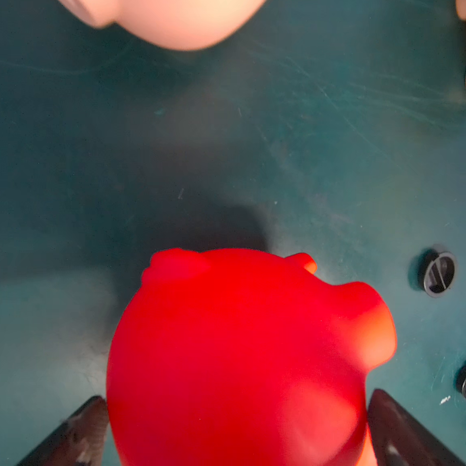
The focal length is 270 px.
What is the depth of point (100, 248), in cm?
14.0
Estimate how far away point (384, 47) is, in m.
0.165
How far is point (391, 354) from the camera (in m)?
0.098
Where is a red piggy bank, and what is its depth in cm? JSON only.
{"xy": [246, 349], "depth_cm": 8.5}
